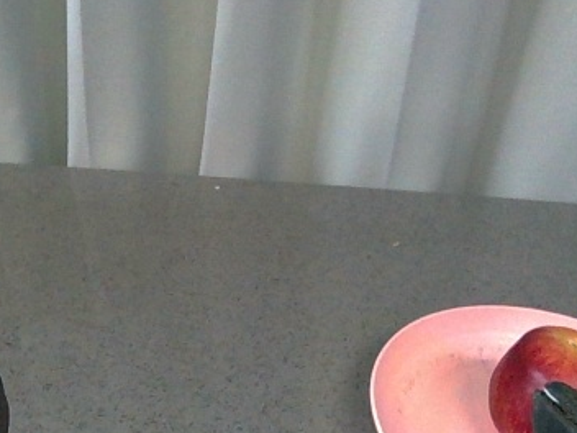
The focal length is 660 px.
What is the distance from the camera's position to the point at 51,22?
0.68 metres

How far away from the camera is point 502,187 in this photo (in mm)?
760

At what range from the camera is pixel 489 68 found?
0.70 meters

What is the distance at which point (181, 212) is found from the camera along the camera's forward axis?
2.210 ft

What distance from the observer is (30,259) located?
0.57 metres

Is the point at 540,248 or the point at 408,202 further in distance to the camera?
the point at 408,202

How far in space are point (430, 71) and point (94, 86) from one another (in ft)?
1.13

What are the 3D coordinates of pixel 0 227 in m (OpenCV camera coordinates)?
(-0.285, 0.010, 0.620)

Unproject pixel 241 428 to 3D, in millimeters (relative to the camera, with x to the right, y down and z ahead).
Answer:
(-29, 135, 406)

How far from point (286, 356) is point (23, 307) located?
214 millimetres

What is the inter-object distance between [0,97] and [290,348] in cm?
44.8

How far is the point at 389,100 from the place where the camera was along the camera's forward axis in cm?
68.9

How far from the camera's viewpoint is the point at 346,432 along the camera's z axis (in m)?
0.41

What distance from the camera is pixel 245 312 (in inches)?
20.50

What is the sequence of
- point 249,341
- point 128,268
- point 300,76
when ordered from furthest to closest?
point 300,76 > point 128,268 > point 249,341

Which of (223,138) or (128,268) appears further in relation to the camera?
(223,138)

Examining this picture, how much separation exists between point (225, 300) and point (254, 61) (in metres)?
0.27

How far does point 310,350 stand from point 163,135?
35.6cm

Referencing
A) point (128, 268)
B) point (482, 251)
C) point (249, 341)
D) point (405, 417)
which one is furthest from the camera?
point (482, 251)

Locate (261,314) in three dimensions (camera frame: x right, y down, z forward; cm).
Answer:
(-2.2, 7.8, 52.0)

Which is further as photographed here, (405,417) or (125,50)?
(125,50)

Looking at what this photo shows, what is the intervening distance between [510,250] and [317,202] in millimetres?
196

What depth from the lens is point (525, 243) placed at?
654 mm
